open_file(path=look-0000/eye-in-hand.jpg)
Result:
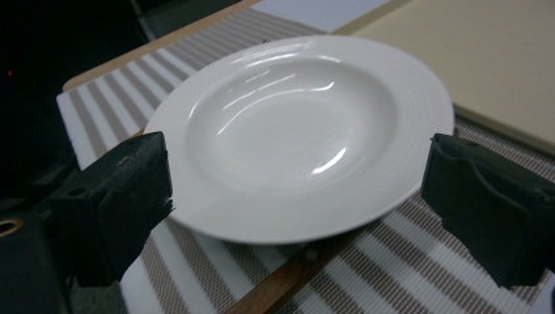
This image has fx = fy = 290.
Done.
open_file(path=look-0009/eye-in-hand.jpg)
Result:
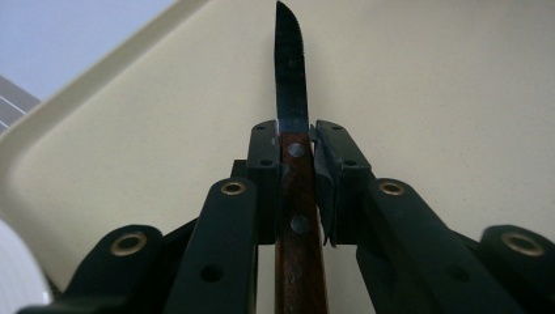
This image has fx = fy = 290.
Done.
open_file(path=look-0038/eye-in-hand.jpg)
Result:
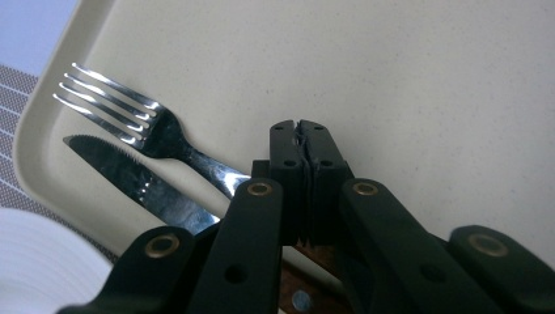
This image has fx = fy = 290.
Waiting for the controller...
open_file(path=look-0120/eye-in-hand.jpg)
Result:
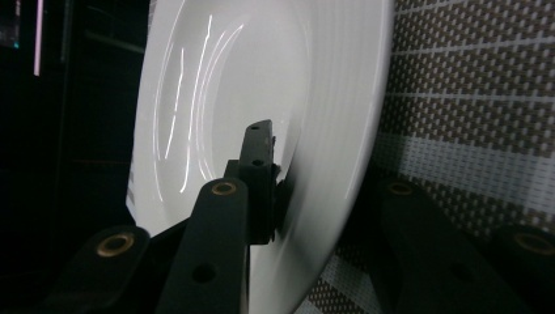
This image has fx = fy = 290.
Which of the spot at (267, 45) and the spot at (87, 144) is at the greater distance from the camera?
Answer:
The spot at (87, 144)
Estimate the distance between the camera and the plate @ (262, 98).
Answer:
0.148 metres
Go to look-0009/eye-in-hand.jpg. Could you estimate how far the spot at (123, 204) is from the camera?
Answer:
0.136 metres
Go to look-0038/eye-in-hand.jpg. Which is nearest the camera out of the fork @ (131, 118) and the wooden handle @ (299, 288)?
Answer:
The wooden handle
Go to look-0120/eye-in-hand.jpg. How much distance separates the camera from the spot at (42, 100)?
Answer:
1.234 metres
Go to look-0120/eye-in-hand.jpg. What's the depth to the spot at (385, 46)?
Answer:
0.064 metres
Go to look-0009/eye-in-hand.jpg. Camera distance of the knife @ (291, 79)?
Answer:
0.122 metres
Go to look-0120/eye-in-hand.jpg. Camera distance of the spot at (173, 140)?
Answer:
0.207 metres
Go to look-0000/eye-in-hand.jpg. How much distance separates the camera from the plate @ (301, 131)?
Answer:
0.222 metres
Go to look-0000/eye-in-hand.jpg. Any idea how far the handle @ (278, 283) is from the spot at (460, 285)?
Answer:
0.088 metres
